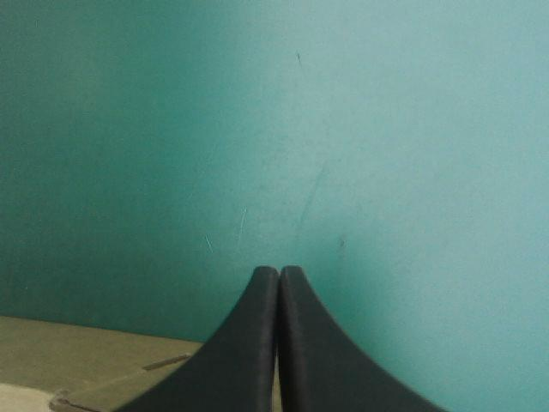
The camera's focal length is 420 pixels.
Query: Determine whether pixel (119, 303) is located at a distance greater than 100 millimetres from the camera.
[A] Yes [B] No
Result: [A] Yes
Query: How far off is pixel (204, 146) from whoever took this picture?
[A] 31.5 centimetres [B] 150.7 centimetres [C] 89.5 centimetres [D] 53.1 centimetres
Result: [A] 31.5 centimetres
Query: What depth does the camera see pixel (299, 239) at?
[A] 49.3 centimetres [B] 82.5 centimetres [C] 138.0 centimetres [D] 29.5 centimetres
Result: [D] 29.5 centimetres
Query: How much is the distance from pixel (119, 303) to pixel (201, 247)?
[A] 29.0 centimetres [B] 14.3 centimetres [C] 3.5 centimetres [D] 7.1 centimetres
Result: [D] 7.1 centimetres
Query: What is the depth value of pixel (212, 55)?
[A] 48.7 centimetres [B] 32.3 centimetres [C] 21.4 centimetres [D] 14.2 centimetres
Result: [B] 32.3 centimetres
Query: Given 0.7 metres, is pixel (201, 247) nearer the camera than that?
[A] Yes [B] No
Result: [A] Yes
